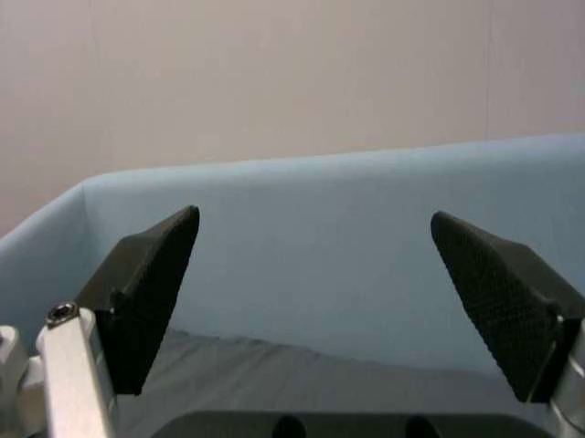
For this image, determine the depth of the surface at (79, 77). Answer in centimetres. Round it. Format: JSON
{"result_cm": 100}
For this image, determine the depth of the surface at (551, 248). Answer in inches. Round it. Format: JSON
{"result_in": 13}
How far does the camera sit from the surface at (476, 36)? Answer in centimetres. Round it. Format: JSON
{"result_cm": 65}
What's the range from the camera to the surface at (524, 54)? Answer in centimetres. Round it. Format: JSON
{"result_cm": 63}
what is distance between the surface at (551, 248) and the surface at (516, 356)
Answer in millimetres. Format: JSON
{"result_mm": 339}
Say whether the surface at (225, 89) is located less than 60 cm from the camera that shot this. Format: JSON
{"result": false}
